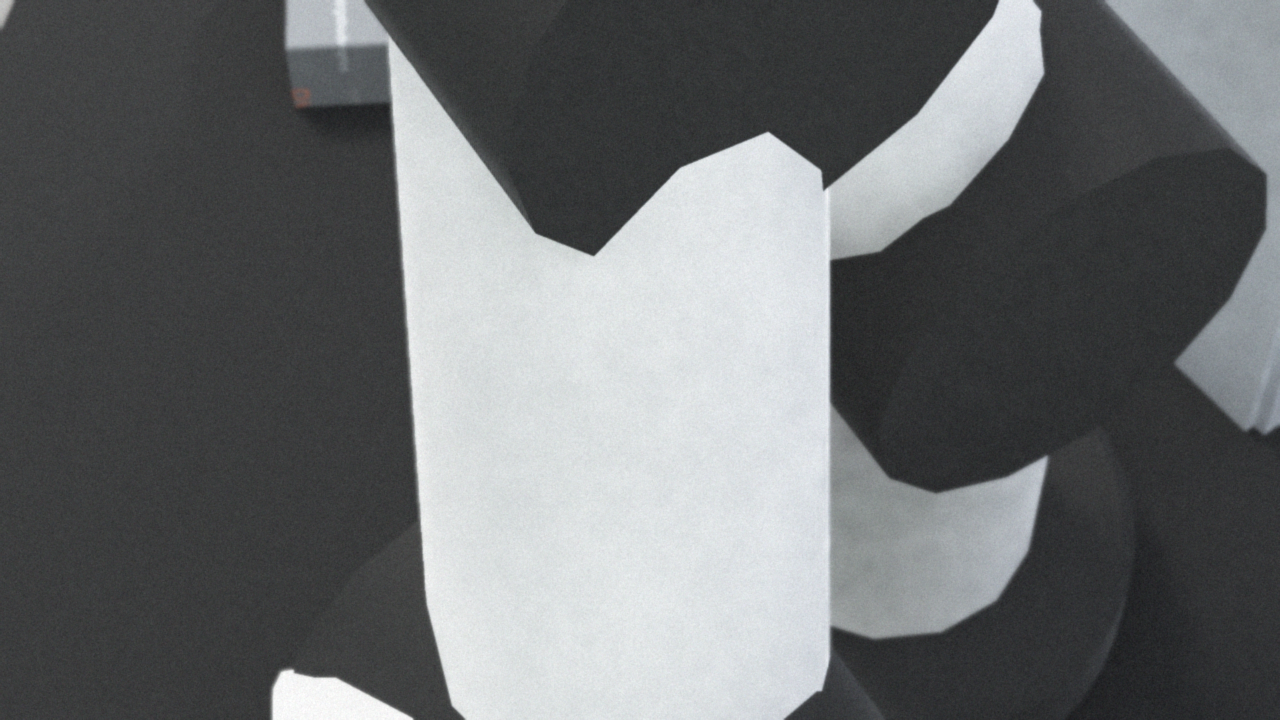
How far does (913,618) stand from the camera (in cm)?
77.2

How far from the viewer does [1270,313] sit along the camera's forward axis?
2.670ft

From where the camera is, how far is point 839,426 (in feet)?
2.303

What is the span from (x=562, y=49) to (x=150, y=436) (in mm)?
423

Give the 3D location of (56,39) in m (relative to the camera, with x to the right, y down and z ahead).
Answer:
(-0.193, -0.106, 0.947)

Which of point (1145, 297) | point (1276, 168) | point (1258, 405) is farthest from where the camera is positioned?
point (1258, 405)

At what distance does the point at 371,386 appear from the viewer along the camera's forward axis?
86.9 cm

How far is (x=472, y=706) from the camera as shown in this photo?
1.878ft

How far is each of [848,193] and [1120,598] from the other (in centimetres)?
24.2

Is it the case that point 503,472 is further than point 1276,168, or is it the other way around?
point 1276,168

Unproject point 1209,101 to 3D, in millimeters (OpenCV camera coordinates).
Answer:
(156, -71, 784)

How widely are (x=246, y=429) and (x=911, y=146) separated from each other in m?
0.334

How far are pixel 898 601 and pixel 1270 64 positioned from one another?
172 millimetres

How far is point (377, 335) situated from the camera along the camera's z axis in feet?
2.885

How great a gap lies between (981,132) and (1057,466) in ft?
0.758

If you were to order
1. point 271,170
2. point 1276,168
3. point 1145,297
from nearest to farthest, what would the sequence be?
point 1145,297
point 1276,168
point 271,170

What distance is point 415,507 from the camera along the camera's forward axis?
0.844 meters

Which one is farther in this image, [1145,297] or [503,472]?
[1145,297]

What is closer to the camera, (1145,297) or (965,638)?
(1145,297)

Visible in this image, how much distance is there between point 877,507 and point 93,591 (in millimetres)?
242

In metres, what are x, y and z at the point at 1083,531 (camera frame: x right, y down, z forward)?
(0.123, 0.048, 0.798)

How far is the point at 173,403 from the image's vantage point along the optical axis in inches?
34.06

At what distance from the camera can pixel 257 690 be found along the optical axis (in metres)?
0.810
